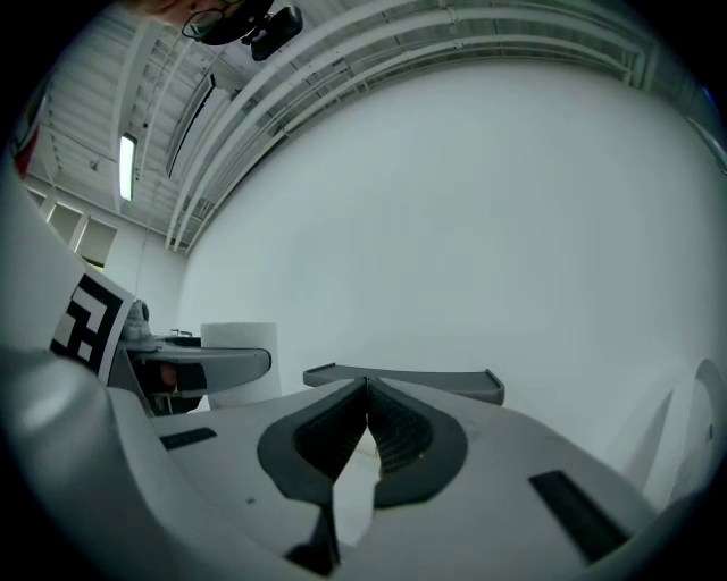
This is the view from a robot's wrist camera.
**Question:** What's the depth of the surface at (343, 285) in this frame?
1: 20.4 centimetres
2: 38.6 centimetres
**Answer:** 2

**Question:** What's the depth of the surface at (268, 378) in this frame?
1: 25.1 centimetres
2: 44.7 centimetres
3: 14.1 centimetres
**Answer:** 3

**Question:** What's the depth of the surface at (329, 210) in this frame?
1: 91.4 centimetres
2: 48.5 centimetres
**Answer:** 2

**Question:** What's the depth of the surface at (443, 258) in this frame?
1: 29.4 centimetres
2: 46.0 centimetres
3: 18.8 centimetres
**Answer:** 1

